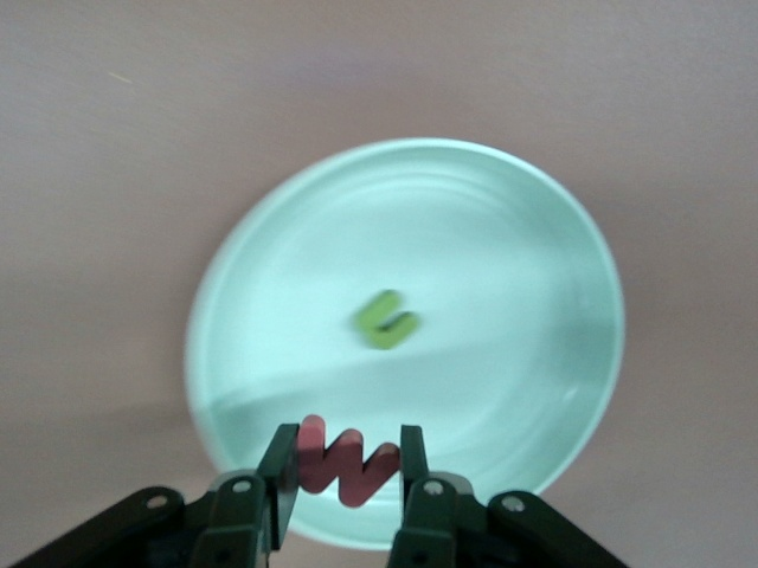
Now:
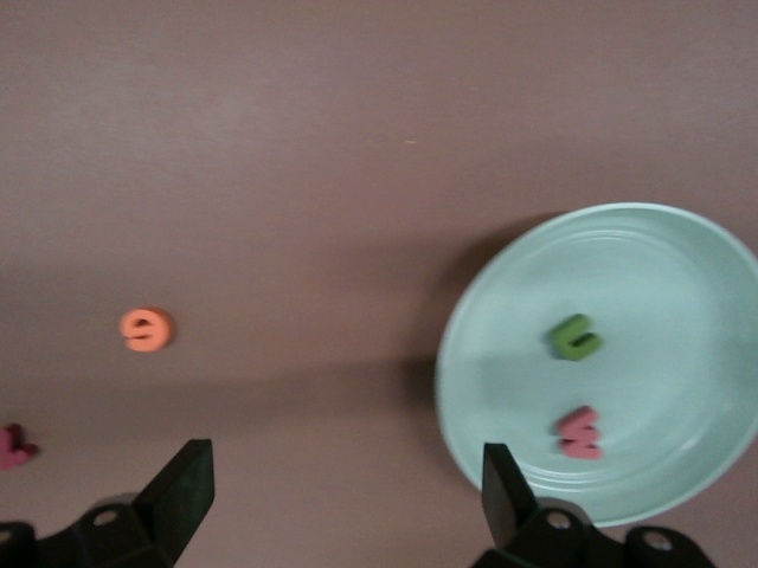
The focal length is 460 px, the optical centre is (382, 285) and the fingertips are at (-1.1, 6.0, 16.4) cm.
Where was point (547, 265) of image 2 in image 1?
[337, 230]
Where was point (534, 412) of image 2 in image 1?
[347, 418]
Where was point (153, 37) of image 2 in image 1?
out of view
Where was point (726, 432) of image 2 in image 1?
[573, 417]
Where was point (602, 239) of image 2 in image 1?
[408, 192]
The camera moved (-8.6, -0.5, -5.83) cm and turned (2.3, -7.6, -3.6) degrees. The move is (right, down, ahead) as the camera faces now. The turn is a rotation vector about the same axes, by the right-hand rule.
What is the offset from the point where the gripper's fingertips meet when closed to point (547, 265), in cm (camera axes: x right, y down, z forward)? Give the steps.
Same point in image 1: (337, 230)
Lens distortion: small
Without the rotation = (337, 230) rotated by (-2.3, 7.6, 3.6) degrees = (401, 248)
Disparity in x = 401 − 547 = -146 px
Pixels from centre = 401 − 382 = 19 px
Depth = (focal length × move right − pixels from centre × move ahead) / disparity = (460 × (-8.6) − 19 × (-5.83)) / (-146) = (-3956 − (-110.77)) / (-146) = -3845.23 / (-146) = 26.3 cm
Right of the camera = (x − centre x) × depth / focal length = (547 − 382) × 26.3 / 460 = 9.4 cm
Down from the camera = (y − centre y) × depth / focal length = (265 − 285) × 26.3 / 460 = -1.1 cm
From the fingertips = (right, down, depth) − fingertips = (9.4, -1.1, 26.3) − (-1.1, 6.0, 16.4) = (10.5, -7.1, 9.9) cm
Between the fingers? no
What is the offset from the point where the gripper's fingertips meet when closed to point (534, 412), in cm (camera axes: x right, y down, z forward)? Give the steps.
Same point in image 1: (347, 418)
Lens distortion: small
Without the rotation = (347, 418) rotated by (-2.3, 7.6, 3.6) degrees = (399, 437)
Disparity in x = 399 − 534 = -135 px
Pixels from centre = 399 − 382 = 17 px
Depth = (focal length × move right − pixels from centre × move ahead) / disparity = (460 × (-8.6) − 17 × (-5.83)) / (-135) = (-3956 − (-99.11)) / (-135) = -3856.89 / (-135) = 28.6 cm
Right of the camera = (x − centre x) × depth / focal length = (534 − 382) × 28.6 / 460 = 9.5 cm
Down from the camera = (y − centre y) × depth / focal length = (412 − 285) × 28.6 / 460 = 7.9 cm
From the fingertips = (right, down, depth) − fingertips = (9.5, 7.9, 28.6) − (-1.1, 6.0, 16.4) = (10.6, 1.9, 12.2) cm
Between the fingers? no
